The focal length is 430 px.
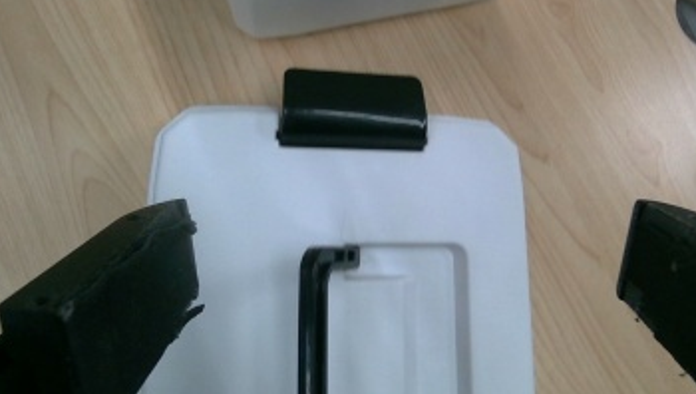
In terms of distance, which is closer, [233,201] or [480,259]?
[233,201]

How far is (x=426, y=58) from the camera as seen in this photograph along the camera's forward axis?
0.24 meters

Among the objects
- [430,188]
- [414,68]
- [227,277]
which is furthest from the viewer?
[414,68]

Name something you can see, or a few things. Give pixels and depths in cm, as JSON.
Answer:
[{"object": "thin black handle", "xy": [315, 339], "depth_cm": 18.5}, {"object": "black clip", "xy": [350, 108], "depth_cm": 19.8}]

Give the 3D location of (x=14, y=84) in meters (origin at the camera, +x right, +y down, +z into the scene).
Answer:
(-0.158, -0.054, 0.211)

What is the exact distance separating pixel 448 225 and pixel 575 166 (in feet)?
0.31

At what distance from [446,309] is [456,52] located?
5.68 inches

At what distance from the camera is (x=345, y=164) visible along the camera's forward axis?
0.21 m

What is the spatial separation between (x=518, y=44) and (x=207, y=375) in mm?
244

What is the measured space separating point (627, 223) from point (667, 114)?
7.9 centimetres

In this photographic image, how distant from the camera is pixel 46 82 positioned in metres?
0.21

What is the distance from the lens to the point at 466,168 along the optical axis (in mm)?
226

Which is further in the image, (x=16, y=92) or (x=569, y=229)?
(x=569, y=229)

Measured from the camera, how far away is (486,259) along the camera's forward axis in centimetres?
22.3

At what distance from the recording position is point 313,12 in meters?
0.21

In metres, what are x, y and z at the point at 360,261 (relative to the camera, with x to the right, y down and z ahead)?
(0.007, 0.031, 0.212)

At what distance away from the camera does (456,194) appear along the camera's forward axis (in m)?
0.22

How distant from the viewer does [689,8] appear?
0.28 m
